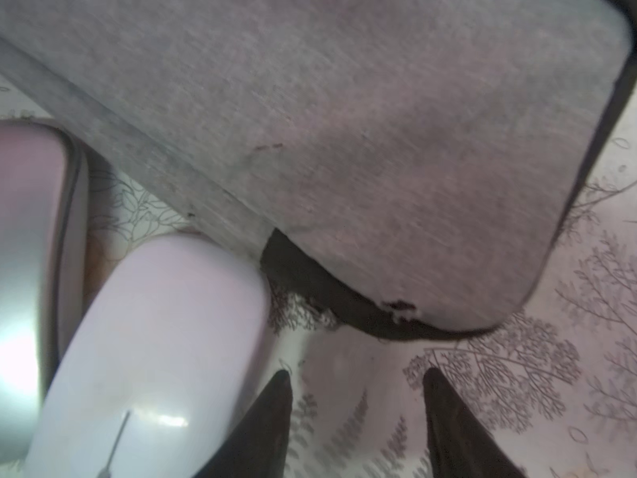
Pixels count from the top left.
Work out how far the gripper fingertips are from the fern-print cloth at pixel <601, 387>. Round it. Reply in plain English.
I estimate 0.11 metres.
